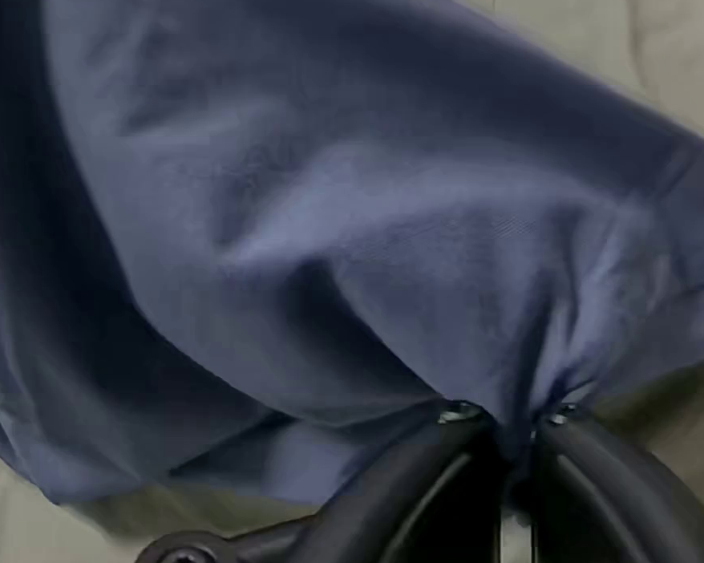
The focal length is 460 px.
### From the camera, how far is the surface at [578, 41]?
26.2 cm

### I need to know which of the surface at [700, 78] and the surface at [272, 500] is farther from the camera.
The surface at [700, 78]

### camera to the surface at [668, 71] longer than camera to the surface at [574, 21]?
No

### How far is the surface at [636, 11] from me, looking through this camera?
27.1 cm

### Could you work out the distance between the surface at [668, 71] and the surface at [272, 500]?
32.9 cm

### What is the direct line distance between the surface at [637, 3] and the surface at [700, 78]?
11.9 cm

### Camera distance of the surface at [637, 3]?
27.8 cm

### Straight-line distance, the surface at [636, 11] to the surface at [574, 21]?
6.5 cm

